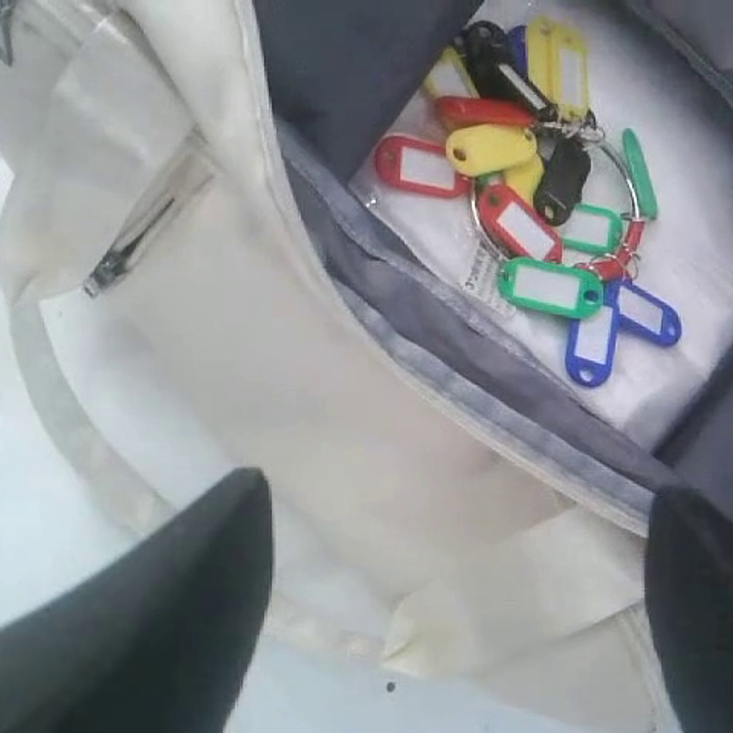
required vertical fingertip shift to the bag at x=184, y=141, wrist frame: up: 4.8 cm
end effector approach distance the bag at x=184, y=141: 12.4 cm
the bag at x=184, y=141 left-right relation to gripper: left
